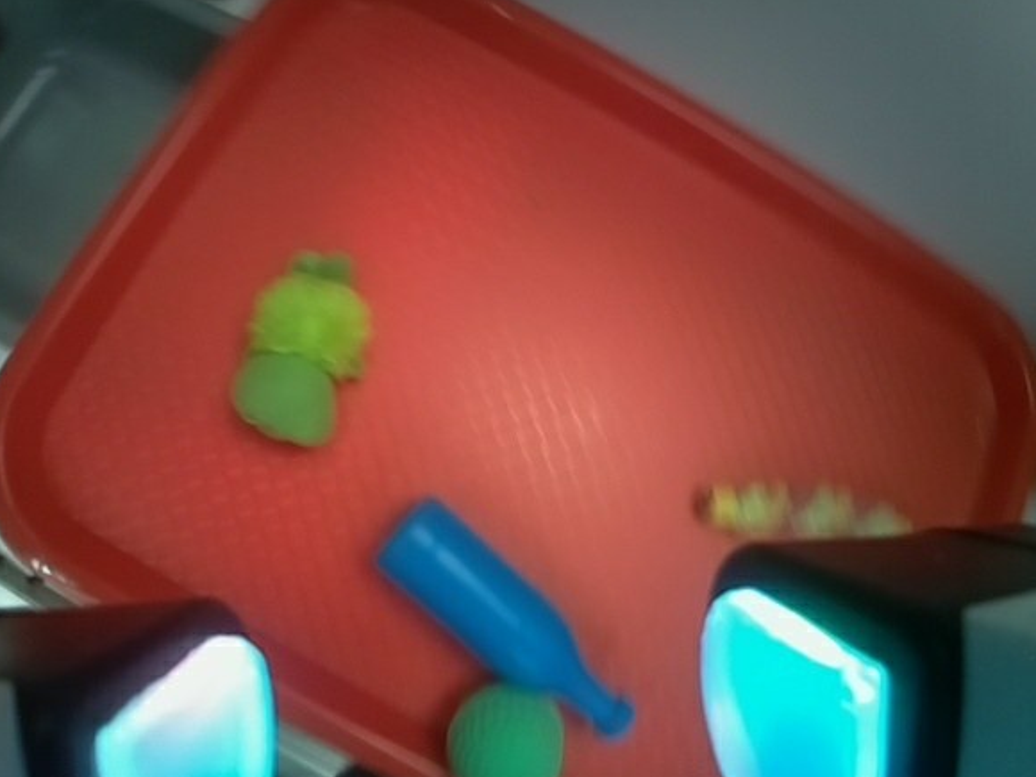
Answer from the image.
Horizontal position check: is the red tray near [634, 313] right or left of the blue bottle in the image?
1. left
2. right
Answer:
2
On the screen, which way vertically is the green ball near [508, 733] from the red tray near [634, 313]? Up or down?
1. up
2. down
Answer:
2
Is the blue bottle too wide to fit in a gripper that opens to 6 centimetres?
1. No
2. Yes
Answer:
1
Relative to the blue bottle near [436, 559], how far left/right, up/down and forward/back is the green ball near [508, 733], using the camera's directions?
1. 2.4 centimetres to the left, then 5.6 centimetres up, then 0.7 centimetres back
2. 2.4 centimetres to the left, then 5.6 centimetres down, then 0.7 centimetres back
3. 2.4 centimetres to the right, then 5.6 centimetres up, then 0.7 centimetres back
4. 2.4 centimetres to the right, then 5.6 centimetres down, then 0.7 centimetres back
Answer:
4
